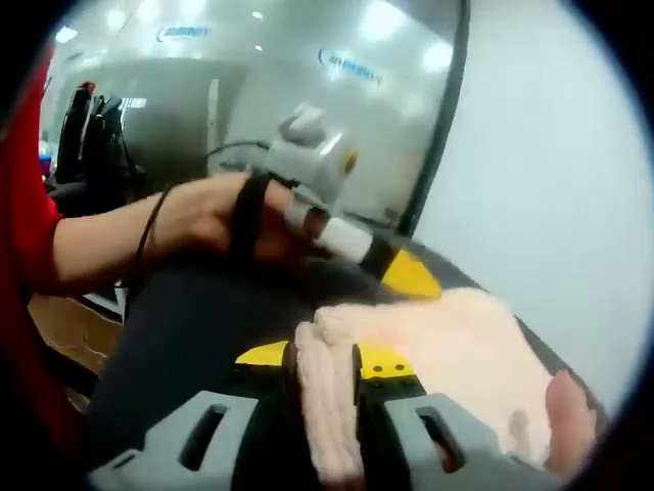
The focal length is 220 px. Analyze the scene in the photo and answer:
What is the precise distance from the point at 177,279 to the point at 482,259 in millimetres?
707

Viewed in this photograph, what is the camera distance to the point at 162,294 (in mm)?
136

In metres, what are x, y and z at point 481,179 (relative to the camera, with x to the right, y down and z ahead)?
(0.517, -0.217, 0.555)

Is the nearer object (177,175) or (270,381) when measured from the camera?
(270,381)

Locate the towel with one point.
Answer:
(439, 338)

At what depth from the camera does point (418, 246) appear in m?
0.71

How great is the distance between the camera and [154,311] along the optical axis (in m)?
0.12

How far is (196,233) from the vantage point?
0.17 metres

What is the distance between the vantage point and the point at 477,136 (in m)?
0.57

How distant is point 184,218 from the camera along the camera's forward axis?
168 mm

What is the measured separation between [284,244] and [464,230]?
2.139ft

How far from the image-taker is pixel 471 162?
0.60m

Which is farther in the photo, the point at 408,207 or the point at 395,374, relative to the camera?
the point at 408,207

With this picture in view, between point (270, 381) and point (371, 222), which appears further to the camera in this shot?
point (371, 222)

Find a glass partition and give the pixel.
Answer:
[255, 103]

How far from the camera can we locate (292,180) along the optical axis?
0.17m

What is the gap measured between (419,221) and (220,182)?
812 millimetres

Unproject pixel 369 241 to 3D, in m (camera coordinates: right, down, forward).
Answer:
(0.030, -0.002, 0.146)

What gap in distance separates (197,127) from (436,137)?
92.0cm

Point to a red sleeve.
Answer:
(26, 235)
